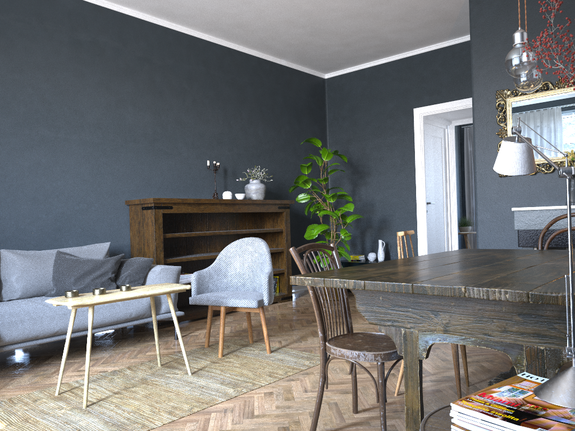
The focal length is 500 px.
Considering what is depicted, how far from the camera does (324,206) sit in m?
5.84

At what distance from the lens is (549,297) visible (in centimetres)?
123

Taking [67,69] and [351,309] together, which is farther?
[351,309]

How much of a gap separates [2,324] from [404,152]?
4851mm

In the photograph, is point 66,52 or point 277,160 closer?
point 66,52

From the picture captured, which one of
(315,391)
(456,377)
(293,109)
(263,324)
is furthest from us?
(293,109)

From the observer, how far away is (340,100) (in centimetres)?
695

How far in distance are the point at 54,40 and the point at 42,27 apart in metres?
0.13

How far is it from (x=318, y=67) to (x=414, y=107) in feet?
4.76

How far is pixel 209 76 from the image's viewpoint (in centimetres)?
549

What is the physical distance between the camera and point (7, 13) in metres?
3.94

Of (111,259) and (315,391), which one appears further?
(111,259)

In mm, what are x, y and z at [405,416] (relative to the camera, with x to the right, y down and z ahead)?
(402, 655, 1693)

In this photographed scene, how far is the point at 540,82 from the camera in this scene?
6.70 feet

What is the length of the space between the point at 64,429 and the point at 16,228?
222cm

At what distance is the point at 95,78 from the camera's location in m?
4.49

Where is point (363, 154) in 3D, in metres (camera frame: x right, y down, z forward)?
(1.03, -0.94, 6.72)

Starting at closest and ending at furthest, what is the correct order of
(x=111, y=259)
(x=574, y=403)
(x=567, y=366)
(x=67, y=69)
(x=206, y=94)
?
(x=574, y=403) < (x=567, y=366) < (x=111, y=259) < (x=67, y=69) < (x=206, y=94)

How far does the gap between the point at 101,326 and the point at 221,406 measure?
141cm

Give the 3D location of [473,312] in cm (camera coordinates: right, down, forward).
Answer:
(57, 27, 153)

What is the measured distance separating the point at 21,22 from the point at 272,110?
2.98 metres

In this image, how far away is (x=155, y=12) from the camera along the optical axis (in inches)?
190

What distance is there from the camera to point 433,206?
6501 millimetres
